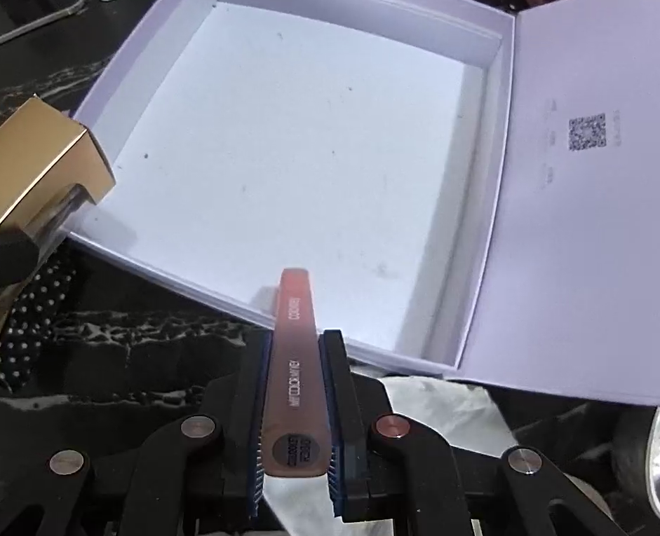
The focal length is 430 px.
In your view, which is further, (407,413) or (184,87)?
(184,87)

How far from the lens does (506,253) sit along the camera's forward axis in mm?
169

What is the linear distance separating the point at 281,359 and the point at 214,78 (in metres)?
0.225

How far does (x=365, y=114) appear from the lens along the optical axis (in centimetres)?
25.8

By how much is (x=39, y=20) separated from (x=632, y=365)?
1.539 ft

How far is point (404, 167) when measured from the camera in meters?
0.249

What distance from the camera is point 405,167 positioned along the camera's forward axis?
0.816ft

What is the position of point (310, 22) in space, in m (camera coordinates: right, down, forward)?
(-0.012, -0.178, 0.278)

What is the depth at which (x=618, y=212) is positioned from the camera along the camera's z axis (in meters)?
0.136

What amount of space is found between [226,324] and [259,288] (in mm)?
27

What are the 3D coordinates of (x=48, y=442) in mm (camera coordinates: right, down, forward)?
(-162, 108, 199)

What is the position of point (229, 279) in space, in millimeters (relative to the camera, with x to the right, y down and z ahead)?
(-54, 6, 228)

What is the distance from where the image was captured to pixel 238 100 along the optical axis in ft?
0.845

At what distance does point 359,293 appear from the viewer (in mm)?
229

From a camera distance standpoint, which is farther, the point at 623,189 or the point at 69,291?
the point at 69,291

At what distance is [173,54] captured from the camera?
0.849 ft

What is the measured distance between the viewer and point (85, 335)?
0.714 feet

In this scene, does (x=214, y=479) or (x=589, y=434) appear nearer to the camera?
(x=214, y=479)

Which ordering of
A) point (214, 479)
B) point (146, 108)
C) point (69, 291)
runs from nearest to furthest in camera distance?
point (214, 479), point (69, 291), point (146, 108)

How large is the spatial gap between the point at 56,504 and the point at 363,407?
0.061m

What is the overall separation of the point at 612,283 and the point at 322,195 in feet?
0.529

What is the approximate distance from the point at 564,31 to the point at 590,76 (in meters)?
0.044

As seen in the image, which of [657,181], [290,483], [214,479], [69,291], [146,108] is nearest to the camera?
[214,479]
